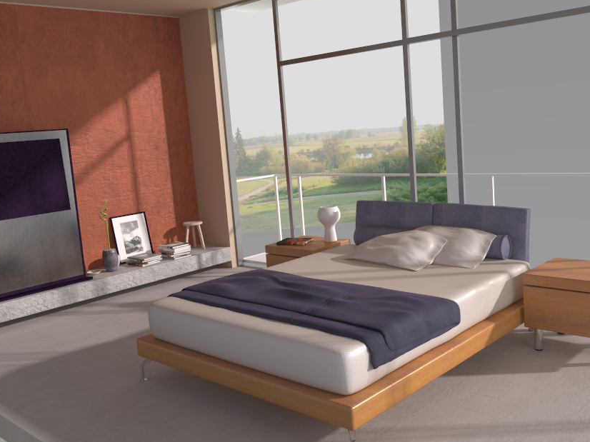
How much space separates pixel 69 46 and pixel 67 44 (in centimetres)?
3

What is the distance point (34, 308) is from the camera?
6.22 m

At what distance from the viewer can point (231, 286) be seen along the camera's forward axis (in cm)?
452

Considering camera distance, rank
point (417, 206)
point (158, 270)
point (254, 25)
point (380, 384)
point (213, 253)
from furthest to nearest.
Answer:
point (254, 25) → point (213, 253) → point (158, 270) → point (417, 206) → point (380, 384)

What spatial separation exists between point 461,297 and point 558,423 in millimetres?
931

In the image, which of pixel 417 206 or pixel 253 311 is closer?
pixel 253 311

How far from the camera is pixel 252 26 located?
23951 mm

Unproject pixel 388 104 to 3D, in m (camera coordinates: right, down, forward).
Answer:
(3.69, -4.61, 24.92)

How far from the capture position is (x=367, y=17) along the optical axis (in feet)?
79.9

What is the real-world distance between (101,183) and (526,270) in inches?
188

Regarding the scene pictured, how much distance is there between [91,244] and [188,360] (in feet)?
11.8

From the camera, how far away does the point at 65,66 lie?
22.7 feet

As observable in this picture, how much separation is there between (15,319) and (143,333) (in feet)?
5.50

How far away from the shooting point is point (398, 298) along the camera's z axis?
12.7ft

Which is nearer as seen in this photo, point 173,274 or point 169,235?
point 173,274

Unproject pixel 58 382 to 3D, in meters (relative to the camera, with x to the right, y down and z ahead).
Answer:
(-1.71, 1.17, 4.64)

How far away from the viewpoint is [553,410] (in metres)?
3.57

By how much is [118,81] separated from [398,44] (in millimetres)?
3343

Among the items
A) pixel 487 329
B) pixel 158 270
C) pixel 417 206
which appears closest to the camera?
pixel 487 329

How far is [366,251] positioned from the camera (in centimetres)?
512

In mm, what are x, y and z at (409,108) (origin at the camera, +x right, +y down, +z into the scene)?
(1072, -1055, 5885)

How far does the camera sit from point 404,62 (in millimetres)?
5844

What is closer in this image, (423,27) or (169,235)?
(169,235)
